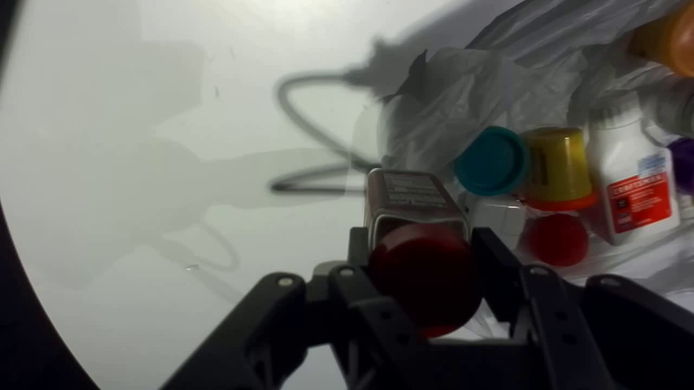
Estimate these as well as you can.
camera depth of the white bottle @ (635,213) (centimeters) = 31.0
